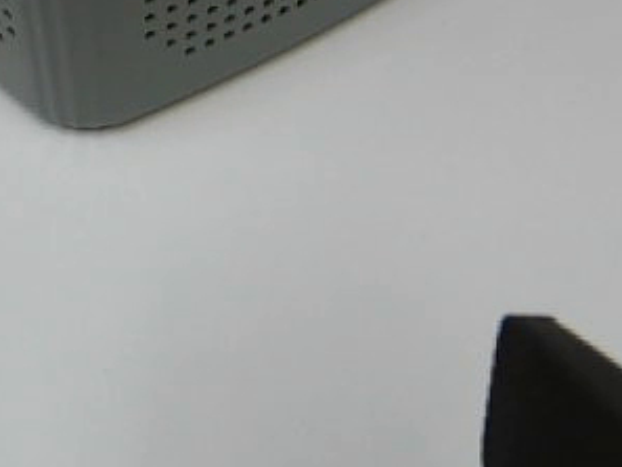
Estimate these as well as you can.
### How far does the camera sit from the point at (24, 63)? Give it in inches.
Approx. 16.9 in.

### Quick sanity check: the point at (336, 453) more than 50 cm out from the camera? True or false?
False.

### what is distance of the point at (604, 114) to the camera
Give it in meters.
Approx. 0.504 m.

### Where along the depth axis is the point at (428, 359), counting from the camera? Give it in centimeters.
Approx. 41.6 cm.

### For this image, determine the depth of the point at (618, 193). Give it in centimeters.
Approx. 47.5 cm.

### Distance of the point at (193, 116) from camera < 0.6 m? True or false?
True.

